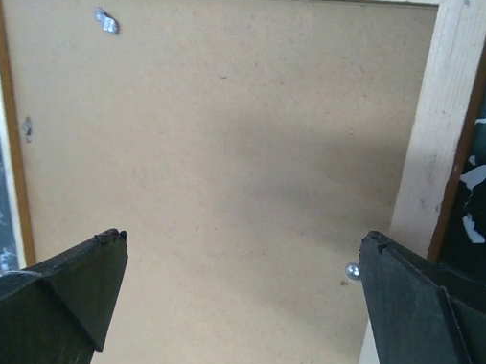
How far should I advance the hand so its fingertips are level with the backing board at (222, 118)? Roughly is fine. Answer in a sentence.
In the gripper's forward direction, the gap from the tips to the backing board at (222, 118) measures 7 centimetres.
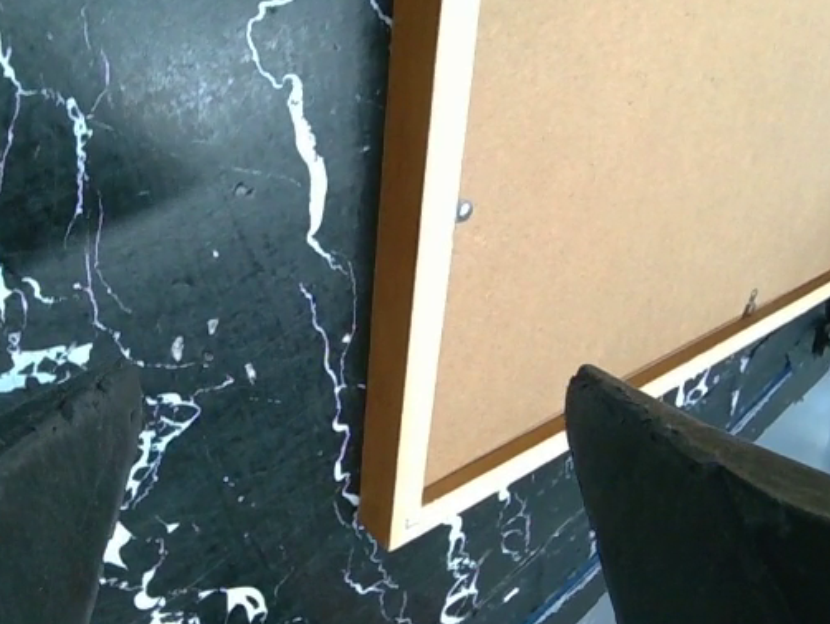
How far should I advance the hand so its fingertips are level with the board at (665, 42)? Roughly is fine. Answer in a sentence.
In the gripper's forward direction, the gap from the tips to the board at (665, 42) measures 17 centimetres.
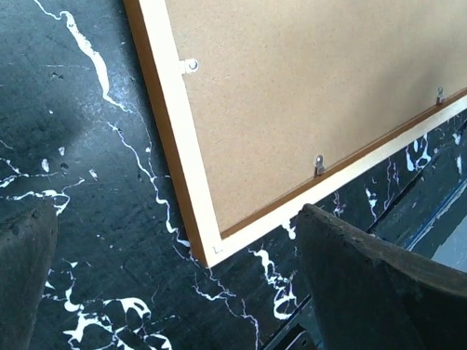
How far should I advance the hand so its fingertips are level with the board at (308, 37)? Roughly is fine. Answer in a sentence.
In the gripper's forward direction, the gap from the tips to the board at (308, 37) measures 17 centimetres.
